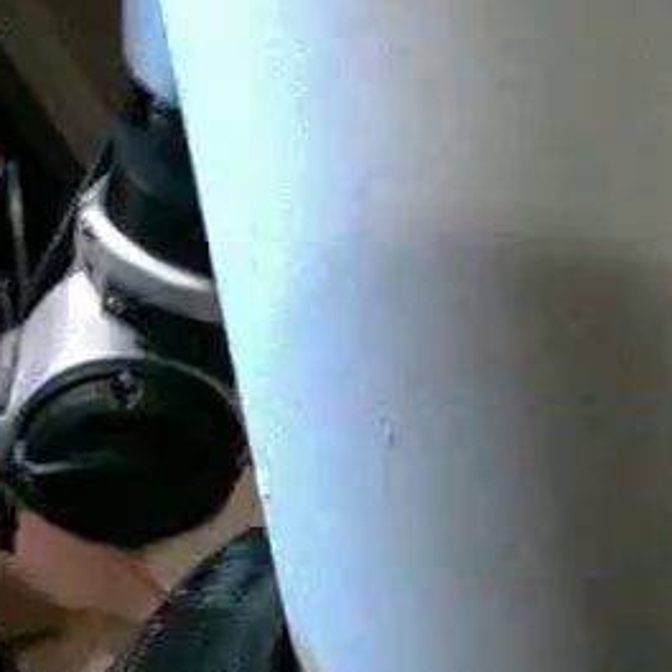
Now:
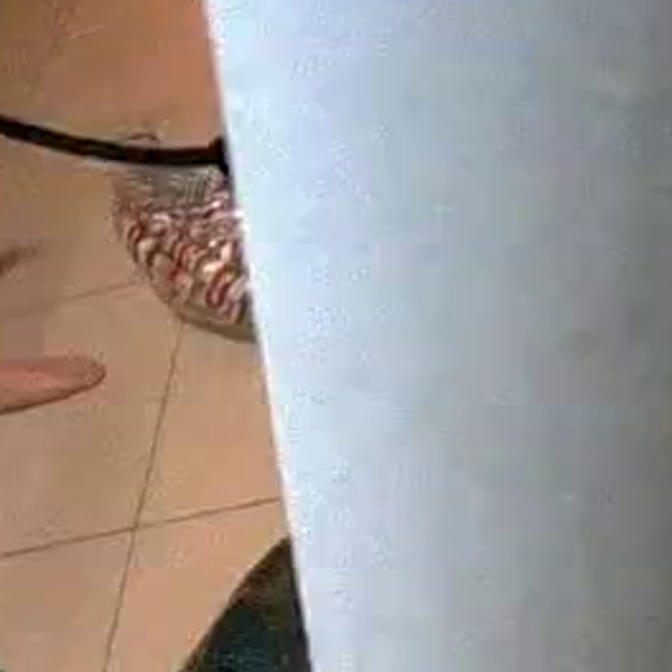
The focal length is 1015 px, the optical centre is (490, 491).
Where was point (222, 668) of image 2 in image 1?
on the gripper
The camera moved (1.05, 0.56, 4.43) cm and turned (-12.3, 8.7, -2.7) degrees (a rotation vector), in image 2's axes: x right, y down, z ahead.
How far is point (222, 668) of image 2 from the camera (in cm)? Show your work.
Match in image 1: it moves with the camera, so can't triangulate
Estimated depth ≈ 7.4 cm
